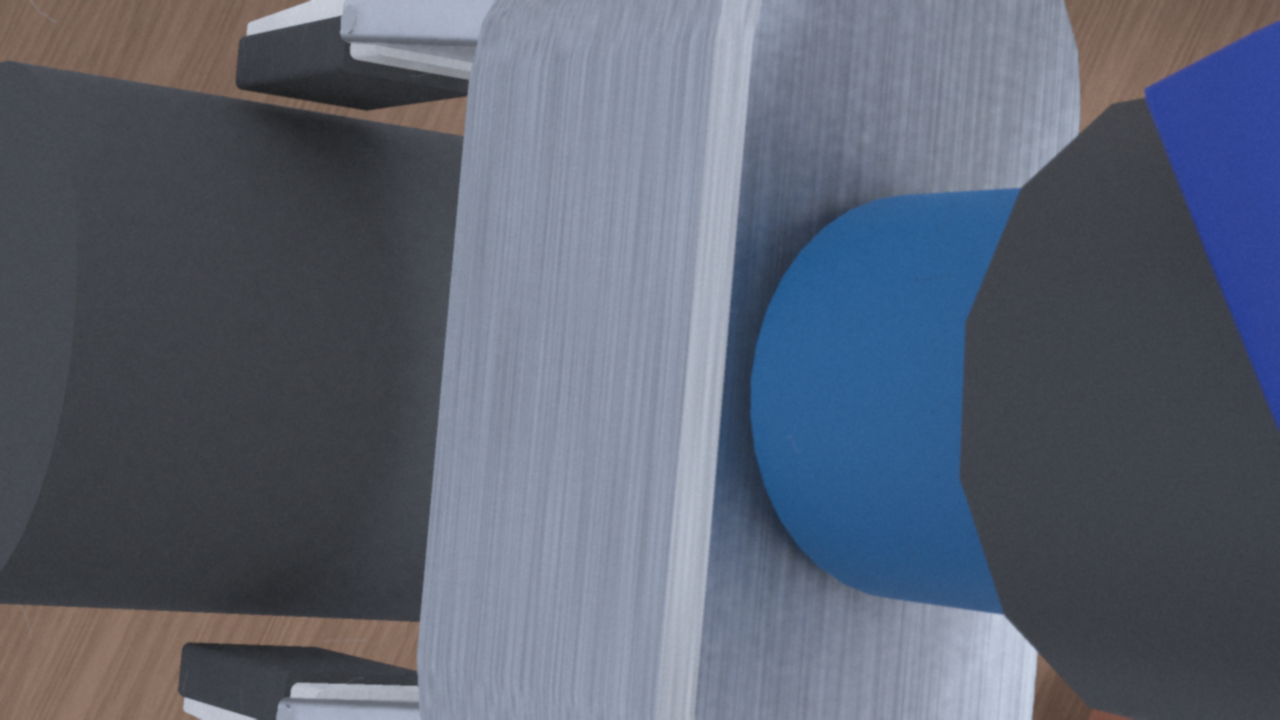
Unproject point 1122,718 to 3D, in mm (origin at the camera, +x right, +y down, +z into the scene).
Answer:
(135, 100, 715)

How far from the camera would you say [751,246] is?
11.20 inches

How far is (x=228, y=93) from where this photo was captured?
76.0cm

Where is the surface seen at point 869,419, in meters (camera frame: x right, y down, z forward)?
(0.024, 0.006, 0.264)

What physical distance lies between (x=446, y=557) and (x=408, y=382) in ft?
0.305

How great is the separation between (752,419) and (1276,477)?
8.4 cm

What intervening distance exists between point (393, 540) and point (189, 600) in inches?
1.39

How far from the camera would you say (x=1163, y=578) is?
0.726 feet

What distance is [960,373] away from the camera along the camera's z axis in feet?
0.828

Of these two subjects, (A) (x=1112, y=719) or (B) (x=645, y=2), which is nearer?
(B) (x=645, y=2)

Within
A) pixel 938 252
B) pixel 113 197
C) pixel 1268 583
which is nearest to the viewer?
pixel 1268 583

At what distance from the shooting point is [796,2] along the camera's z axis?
28.8cm

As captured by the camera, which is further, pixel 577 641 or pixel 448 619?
pixel 448 619

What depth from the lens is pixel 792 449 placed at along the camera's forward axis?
0.276m

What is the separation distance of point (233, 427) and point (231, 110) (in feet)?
0.188

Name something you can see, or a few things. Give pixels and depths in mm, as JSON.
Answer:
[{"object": "mug", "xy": [217, 350], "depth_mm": 395}]

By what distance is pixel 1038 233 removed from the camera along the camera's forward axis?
23.7cm

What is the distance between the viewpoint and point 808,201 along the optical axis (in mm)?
289
